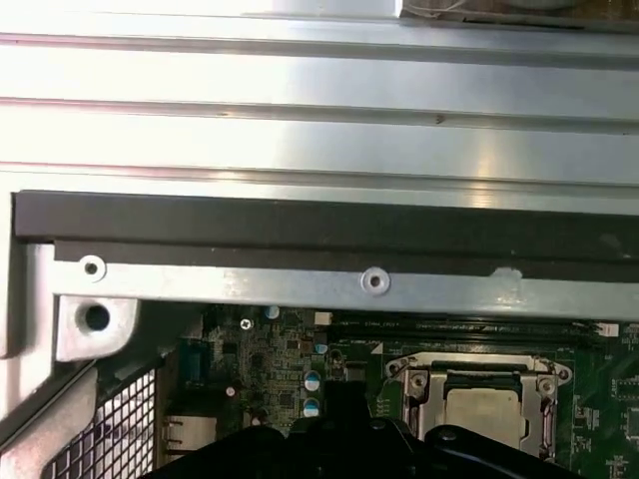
How much distance separates the camera from the ribbed metal panel at (x=319, y=90), in millimetres? Reply in plain English. Answer: The distance between the lens and the ribbed metal panel at (x=319, y=90) is 241 mm.
Determine the distance from the spot at (x=302, y=363) to the spot at (x=19, y=252). Measure in millimetres. Reply in plain English. Answer: The real-world distance between the spot at (x=302, y=363) and the spot at (x=19, y=252) is approximately 168 mm.
Kindly provide the distance between the spot at (x=391, y=48) and the ribbed metal panel at (x=319, y=90). Measure in millimetres. Reply in plain English. Answer: The actual distance between the spot at (x=391, y=48) and the ribbed metal panel at (x=319, y=90) is close to 52 mm.
distance camera the spot at (x=391, y=48)
Measure in millimetres. Reply in plain English. Answer: The camera is separated from the spot at (x=391, y=48) by 242 mm.
Can you tell how far the spot at (x=633, y=274) is from the camera, in millimetres? Reply in plain English. Answer: In camera coordinates, the spot at (x=633, y=274) has a depth of 69 mm.
Checking: how far is the spot at (x=256, y=208) from my camera right now, in millimetres? Reply in plain English. Answer: In camera coordinates, the spot at (x=256, y=208) has a depth of 68 mm.
What's the spatial distance between the spot at (x=633, y=274) and the spot at (x=256, y=208), in millimetres? Reply in plain English. Answer: The straight-line distance between the spot at (x=633, y=274) and the spot at (x=256, y=208) is 67 mm.
Please compare the spot at (x=19, y=252) and the spot at (x=337, y=147) and say which is nearer to the camera. Reply in plain English. Answer: Of the spot at (x=19, y=252) and the spot at (x=337, y=147), nearest the camera position is the spot at (x=19, y=252).
